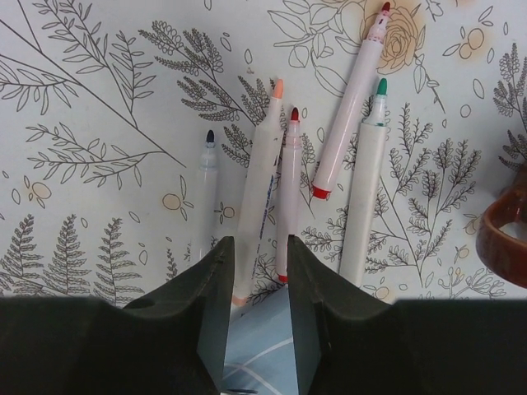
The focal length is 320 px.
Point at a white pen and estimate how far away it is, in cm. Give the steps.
Position in the image: (291, 151)
Opposite edges: (283, 281), (294, 108)
Apparent size = sqrt((294 - 283)**2 + (281 - 108)**2) = 173 px
Actual size ~ 8.8 cm
Depth = focal length * actual size / apparent size = 320 * 8.8 / 173 = 16.3 cm
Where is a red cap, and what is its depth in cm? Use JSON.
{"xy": [321, 193], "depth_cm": 15.4}
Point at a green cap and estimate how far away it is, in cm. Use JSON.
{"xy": [383, 85], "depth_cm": 14.1}
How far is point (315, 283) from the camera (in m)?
0.088
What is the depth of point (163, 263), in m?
0.164
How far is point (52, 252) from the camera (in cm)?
15.2
